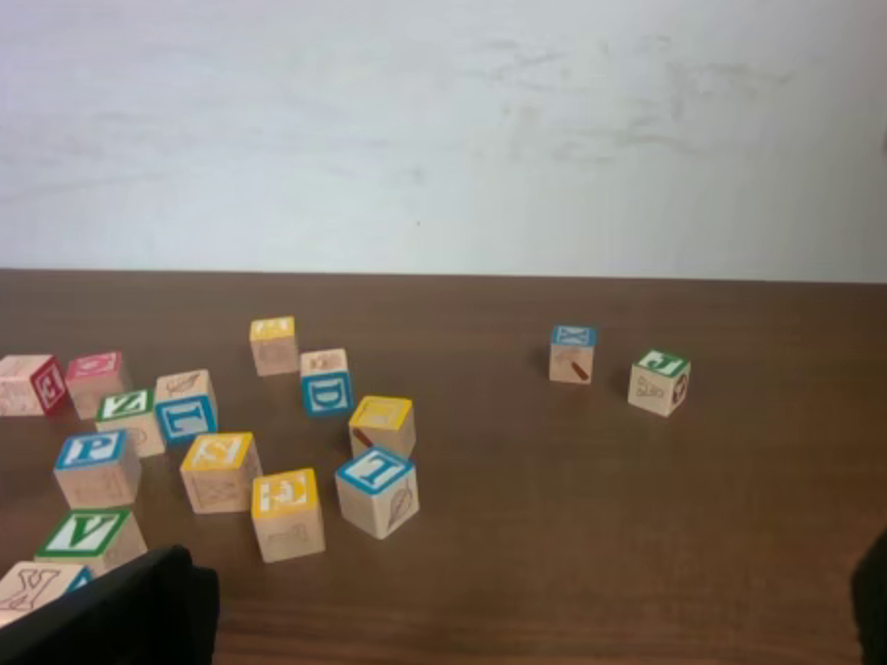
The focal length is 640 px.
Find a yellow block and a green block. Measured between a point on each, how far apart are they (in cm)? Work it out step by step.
Yellow block: pixel (285, 491), depth ≈ 31.5 cm
Green block: pixel (89, 528), depth ≈ 29.4 cm
Difference in the image plane ≈ 8.6 cm
Depth difference = 31.5 − 29.4 = 2.1 cm
Distance = √(difference in the image plane² + depth difference²) = √(8.6² + 2.1²) = 8.9 cm
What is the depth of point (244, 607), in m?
0.293
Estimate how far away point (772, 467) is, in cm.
38.3
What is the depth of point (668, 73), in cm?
54.4
